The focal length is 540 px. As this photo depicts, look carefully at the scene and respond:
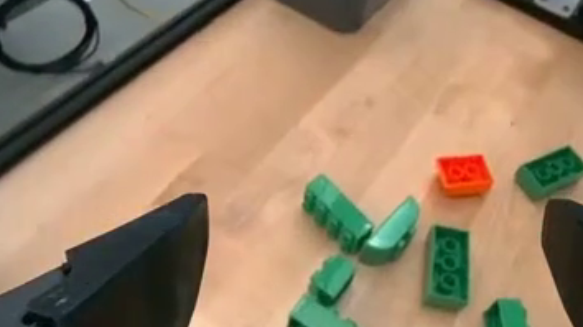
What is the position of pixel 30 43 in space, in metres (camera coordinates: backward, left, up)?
(-1.718, 0.818, 0.380)

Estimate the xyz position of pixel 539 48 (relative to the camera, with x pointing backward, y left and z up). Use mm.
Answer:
(-633, -308, 143)

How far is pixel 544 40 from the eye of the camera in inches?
25.29

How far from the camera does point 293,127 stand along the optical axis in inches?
20.68

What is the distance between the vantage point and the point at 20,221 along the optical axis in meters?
0.444

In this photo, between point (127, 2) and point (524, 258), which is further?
point (127, 2)

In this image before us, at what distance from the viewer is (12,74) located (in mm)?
1675

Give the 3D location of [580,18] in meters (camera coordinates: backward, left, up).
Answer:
(-0.638, -0.365, 0.183)

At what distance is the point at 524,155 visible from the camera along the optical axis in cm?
53.1

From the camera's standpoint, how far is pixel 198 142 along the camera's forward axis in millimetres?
506

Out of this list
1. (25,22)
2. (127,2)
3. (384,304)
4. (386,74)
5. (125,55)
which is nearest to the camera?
(384,304)

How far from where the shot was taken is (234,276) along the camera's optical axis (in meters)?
0.432

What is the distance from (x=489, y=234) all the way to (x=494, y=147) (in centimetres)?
10.5

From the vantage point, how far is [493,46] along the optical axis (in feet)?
2.058

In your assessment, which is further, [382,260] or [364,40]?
[364,40]

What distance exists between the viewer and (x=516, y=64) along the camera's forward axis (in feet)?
2.004

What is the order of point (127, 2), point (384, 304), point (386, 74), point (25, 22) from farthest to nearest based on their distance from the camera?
1. point (127, 2)
2. point (25, 22)
3. point (386, 74)
4. point (384, 304)

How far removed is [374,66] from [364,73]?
1.6cm

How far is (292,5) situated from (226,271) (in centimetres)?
33.8

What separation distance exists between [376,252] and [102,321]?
0.374m

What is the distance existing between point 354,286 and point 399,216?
0.223 ft

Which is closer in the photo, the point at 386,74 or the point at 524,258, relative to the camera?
the point at 524,258

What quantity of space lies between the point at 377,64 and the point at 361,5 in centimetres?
6.8
